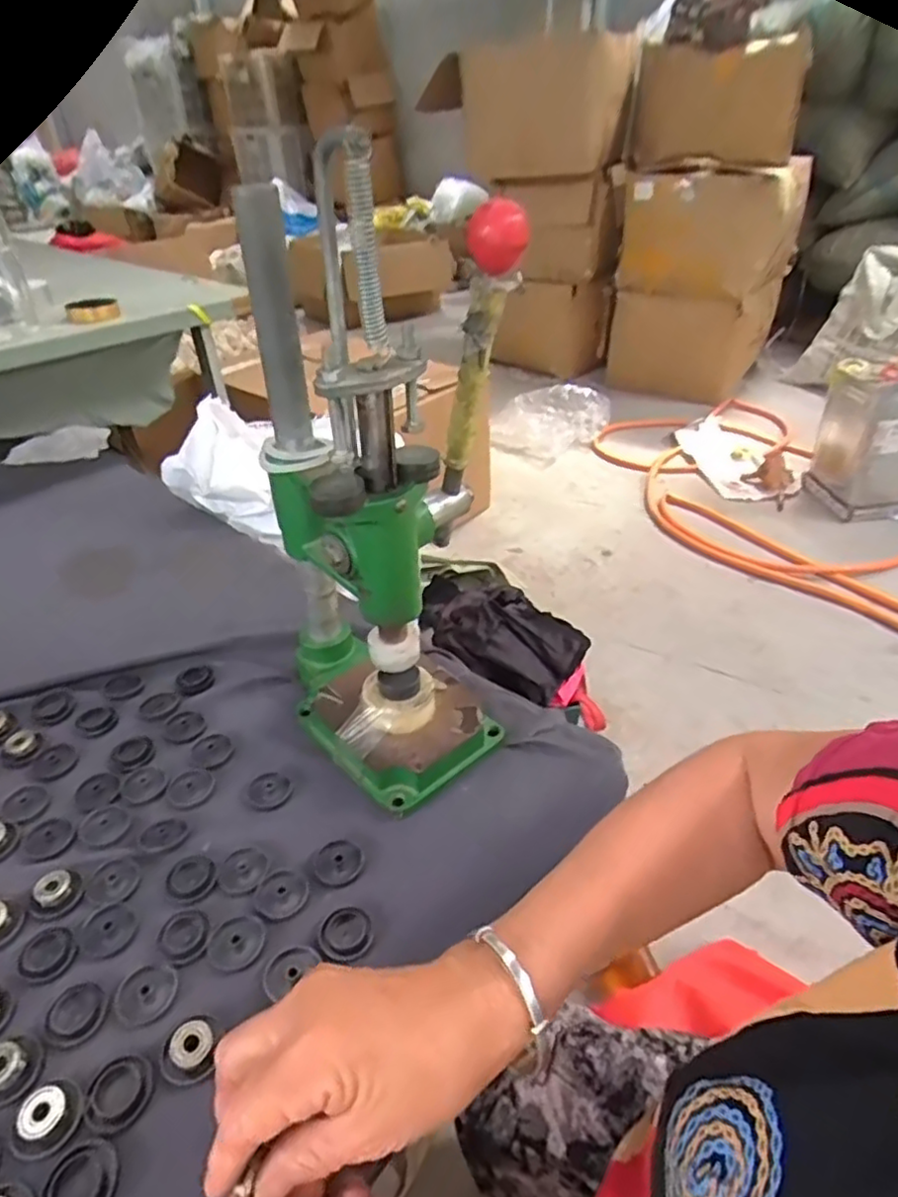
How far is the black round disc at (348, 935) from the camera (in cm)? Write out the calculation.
Opposite edges: (344, 907), (344, 964)
Physical size ≈ 3.5 cm
Size in the image = 964 − 907 = 57 px
Focal length ≈ 660 px
Depth = focal length × physical size ÷ size in the image = 660 × 3.5 ÷ 57 = 40.5 cm
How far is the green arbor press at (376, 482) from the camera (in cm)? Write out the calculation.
Opposite edges: (347, 124), (424, 801)
Physical size ≈ 48.1 cm
Size in the image = √((424 − 347)² + (801 − 124)²) = 681 px
Depth = focal length × physical size ÷ size in the image = 660 × 48.1 ÷ 681 = 46.6 cm
